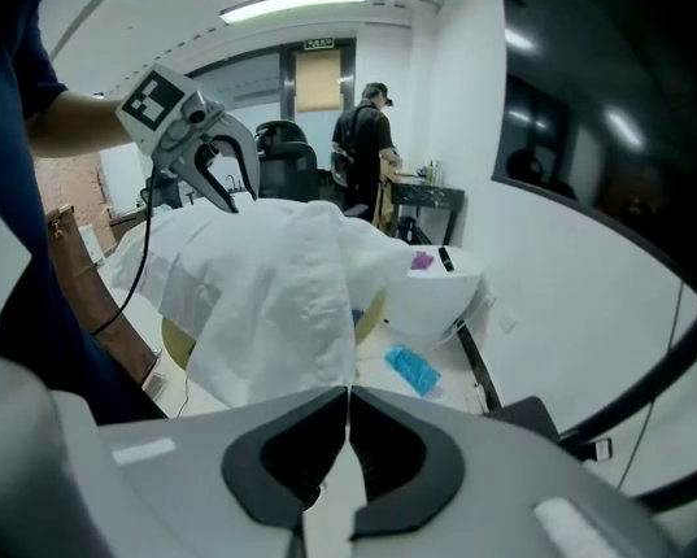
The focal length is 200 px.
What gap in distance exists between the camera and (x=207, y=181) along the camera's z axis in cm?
19.3

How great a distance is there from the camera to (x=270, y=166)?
2.755 feet

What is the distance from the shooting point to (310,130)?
231.5 cm

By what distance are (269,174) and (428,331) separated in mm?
1281

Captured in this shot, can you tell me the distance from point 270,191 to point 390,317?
3.336 feet

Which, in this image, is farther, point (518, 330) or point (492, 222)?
point (492, 222)

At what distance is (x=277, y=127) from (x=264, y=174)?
0.243m

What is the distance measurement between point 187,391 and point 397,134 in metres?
3.022

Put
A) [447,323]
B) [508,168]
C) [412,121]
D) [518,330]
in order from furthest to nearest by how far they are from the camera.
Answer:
1. [412,121]
2. [447,323]
3. [518,330]
4. [508,168]

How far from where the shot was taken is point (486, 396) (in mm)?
812

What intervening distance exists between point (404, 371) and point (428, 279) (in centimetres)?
51.4

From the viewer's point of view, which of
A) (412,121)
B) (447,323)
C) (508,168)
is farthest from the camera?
(412,121)

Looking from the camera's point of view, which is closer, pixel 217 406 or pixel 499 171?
pixel 499 171

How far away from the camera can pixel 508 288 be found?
2.603 ft

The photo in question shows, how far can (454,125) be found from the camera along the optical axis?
1208 millimetres

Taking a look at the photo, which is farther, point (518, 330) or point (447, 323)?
point (447, 323)

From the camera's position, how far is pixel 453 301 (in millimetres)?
996

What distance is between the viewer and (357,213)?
111.3 cm

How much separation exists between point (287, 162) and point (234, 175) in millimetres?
2583

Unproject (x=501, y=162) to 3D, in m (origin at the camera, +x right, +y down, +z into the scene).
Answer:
(0.327, -0.257, 0.328)

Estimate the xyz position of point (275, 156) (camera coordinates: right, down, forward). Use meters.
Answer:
(-0.320, -0.547, 0.774)

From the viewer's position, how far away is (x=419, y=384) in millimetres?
900

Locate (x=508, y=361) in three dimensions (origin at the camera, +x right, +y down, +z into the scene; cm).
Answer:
(76.2, 38.2, 73.1)
